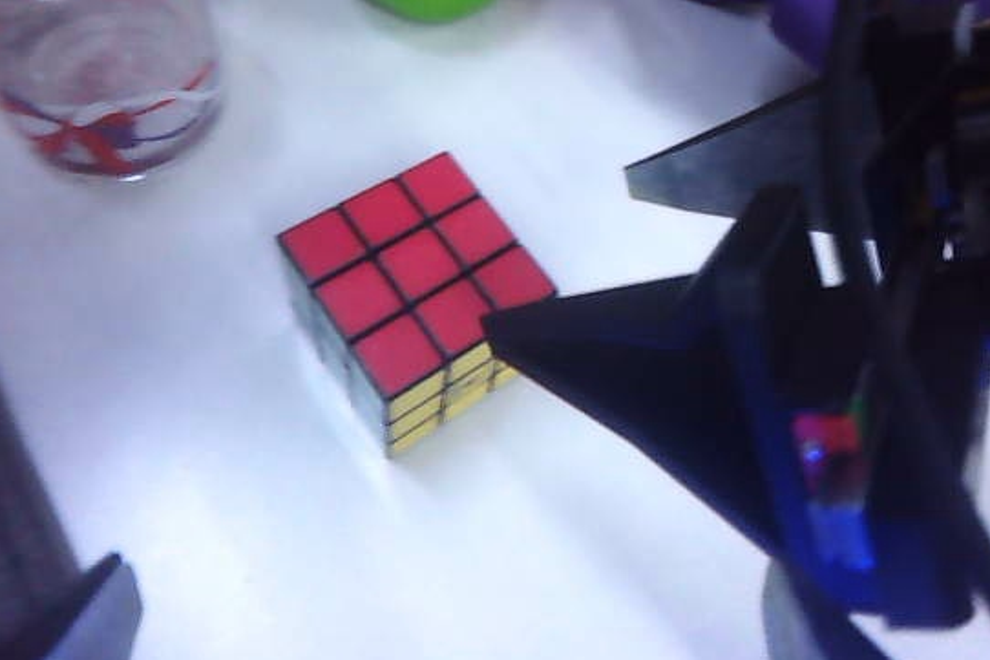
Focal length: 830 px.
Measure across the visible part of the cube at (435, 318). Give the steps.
Actual span ≈ 7.4 cm
Edge pixels: (354, 196), (485, 393)
Span in the image = √((485 - 354)² + (393 - 196)²) = 237 px
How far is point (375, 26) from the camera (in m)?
0.343
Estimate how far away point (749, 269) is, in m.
0.107
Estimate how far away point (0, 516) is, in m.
0.216
